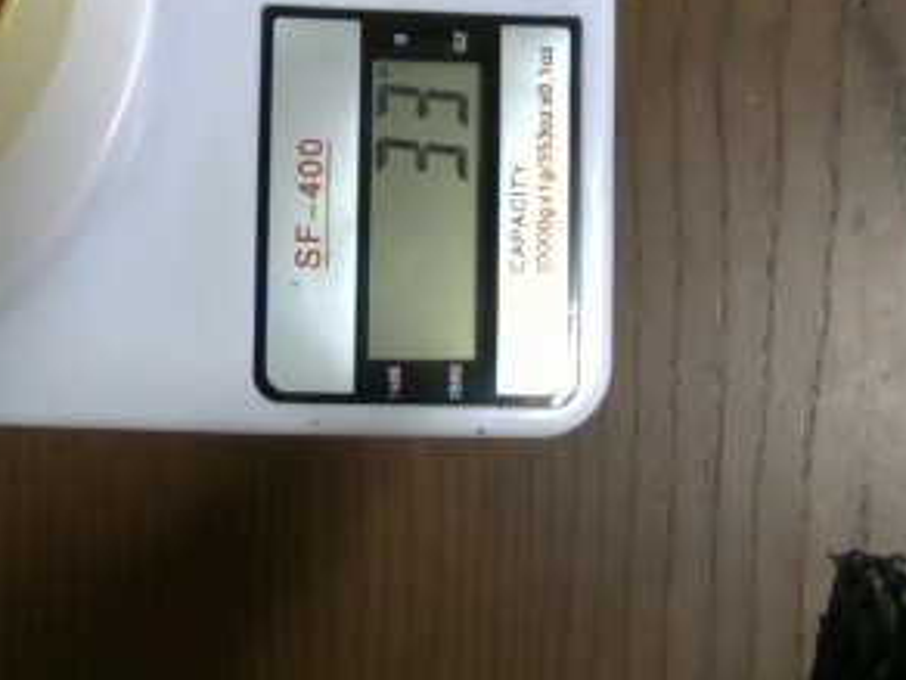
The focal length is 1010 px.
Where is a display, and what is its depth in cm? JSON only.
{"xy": [423, 91], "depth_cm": 17.6}
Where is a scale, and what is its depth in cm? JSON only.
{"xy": [277, 240], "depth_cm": 17.4}
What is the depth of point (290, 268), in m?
0.174
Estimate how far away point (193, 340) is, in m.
0.174
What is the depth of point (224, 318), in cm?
17.4
